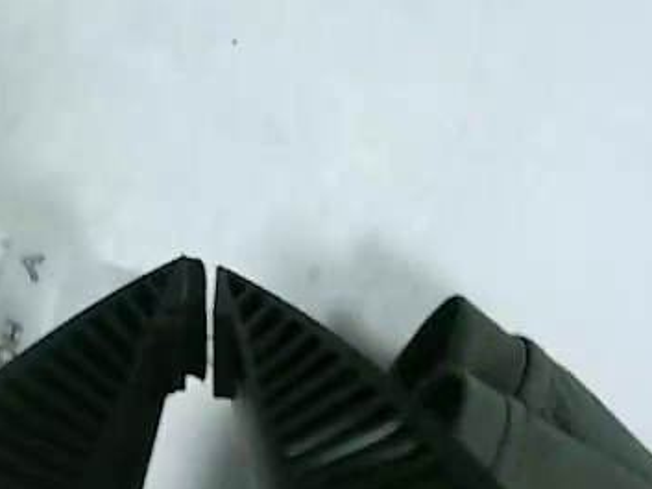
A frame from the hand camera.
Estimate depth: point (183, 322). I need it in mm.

125

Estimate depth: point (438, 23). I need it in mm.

237

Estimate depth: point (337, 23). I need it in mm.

219

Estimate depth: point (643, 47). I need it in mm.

281

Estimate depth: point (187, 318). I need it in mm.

126

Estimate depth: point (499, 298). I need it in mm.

238

